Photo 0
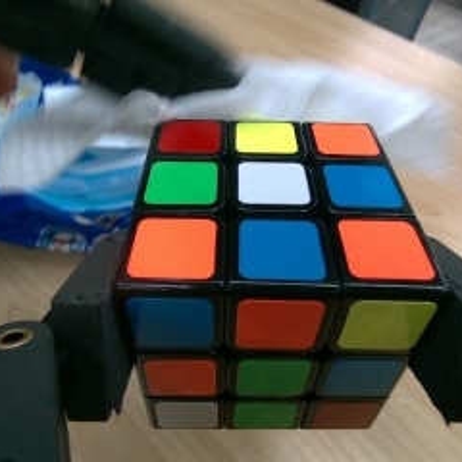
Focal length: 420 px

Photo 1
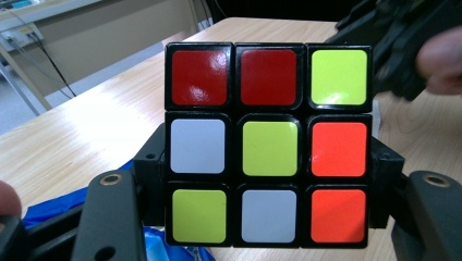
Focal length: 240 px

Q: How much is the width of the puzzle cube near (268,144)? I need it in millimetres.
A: Around 61 mm, I'd say.
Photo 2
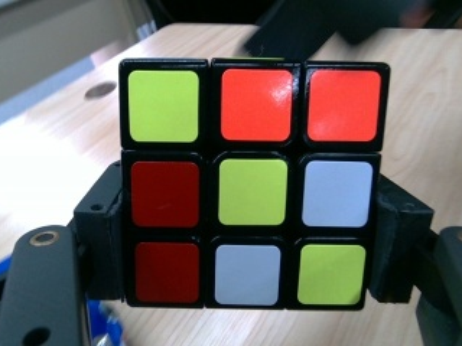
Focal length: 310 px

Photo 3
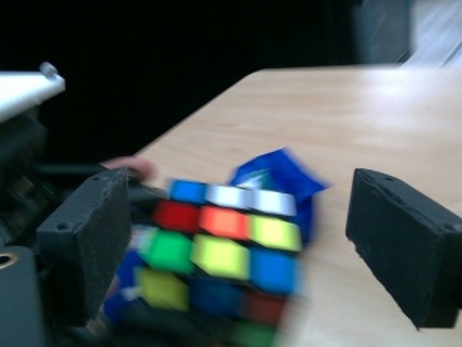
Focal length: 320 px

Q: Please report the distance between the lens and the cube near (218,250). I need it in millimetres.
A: Estimated at 117 mm.
